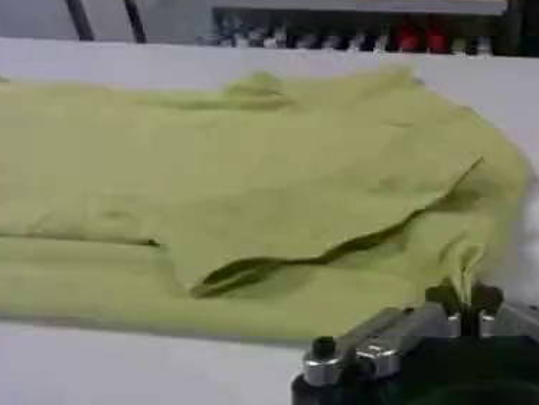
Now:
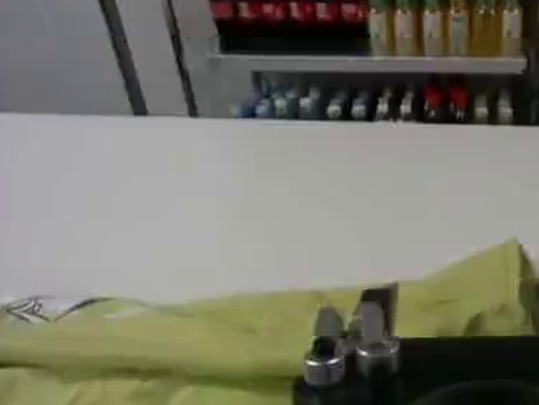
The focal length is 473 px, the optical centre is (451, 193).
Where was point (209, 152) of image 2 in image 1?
[139, 79]
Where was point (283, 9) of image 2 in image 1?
out of view
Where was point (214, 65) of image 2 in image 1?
[166, 0]
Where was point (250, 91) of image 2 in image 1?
[209, 31]
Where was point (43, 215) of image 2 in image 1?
out of view
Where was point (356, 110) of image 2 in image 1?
hidden
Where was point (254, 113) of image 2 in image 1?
hidden
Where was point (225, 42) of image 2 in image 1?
out of view
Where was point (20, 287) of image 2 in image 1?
out of view
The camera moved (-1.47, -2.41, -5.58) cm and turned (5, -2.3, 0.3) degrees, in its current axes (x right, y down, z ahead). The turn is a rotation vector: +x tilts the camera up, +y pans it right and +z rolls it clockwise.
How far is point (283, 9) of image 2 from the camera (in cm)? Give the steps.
In image 1: out of view, so can't triangulate
Estimated depth ≈ 124.3 cm
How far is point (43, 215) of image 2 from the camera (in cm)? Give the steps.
In image 1: out of view, so can't triangulate
Estimated depth ≈ 42.7 cm
